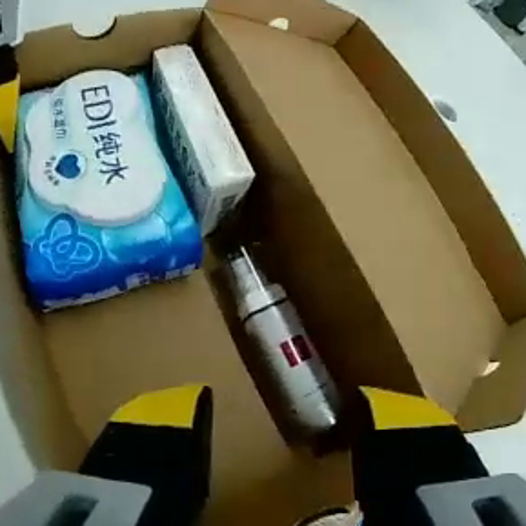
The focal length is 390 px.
[request] Does the bottle measure wider than 10 millimetres across?
[reply] Yes.
